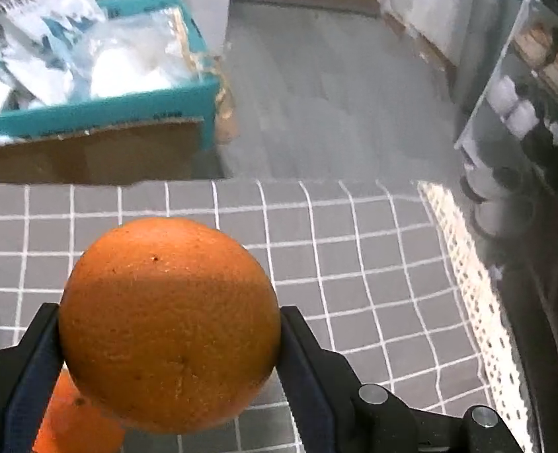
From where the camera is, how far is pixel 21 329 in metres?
0.255

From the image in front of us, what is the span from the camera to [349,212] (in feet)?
1.191

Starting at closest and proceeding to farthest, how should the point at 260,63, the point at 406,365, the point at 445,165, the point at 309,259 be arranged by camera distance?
the point at 406,365, the point at 309,259, the point at 445,165, the point at 260,63

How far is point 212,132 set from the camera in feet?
1.845

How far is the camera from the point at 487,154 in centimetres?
110.4

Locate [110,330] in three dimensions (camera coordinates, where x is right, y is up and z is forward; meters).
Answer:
(-0.038, -0.025, 0.087)

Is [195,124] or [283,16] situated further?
[283,16]

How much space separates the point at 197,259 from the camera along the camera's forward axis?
3.85 inches

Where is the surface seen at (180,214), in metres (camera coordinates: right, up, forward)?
(-0.081, 0.010, 0.329)

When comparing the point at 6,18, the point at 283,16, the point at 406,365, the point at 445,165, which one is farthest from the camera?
the point at 283,16

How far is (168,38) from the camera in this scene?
0.428 metres

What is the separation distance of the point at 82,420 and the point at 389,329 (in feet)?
0.782

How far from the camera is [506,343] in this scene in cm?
31.4

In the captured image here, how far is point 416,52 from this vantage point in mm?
1515

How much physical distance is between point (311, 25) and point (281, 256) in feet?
4.496

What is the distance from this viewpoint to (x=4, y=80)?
0.454 meters

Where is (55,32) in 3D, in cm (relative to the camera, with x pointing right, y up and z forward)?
(-28.1, 26.1, 43.3)

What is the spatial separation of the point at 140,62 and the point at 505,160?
1.032 meters

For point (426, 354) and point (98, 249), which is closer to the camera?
point (98, 249)

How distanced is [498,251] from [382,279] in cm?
72.7

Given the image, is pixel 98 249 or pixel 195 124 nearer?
pixel 98 249

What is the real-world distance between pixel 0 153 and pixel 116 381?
0.477m

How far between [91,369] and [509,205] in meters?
1.082
